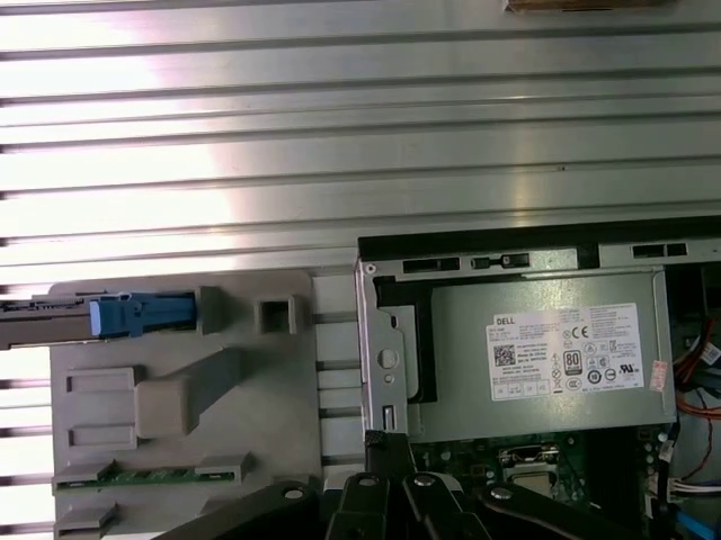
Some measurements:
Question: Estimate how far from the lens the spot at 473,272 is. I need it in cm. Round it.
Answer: ~21 centimeters.

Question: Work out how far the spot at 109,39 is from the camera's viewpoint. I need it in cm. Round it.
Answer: ~38 centimeters.

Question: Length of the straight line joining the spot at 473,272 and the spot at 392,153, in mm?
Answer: ~201 millimeters.

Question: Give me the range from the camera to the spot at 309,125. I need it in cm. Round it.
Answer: ~38 centimeters.

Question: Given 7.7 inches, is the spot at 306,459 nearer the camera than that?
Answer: No.

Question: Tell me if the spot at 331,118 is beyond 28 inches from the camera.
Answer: No.

